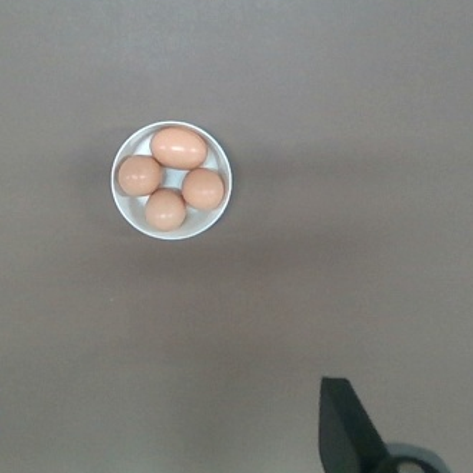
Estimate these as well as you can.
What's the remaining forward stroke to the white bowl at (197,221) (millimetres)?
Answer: 400
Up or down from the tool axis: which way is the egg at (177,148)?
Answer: up
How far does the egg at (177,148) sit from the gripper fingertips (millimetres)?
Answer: 393
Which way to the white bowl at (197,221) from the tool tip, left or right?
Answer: right
